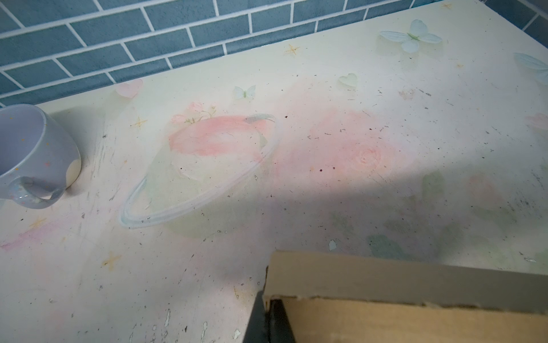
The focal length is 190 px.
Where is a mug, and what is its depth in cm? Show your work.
Pixel: (40, 162)
Edge pixels: (40, 109), (40, 208)
Apparent size = 208 - 109 = 99 px
True size: about 12.8 cm
Depth = focal length * true size / apparent size = 190 * 12.8 / 99 = 24.6 cm
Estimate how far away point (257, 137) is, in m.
0.321
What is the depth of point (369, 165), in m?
0.290
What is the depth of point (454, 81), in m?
0.350
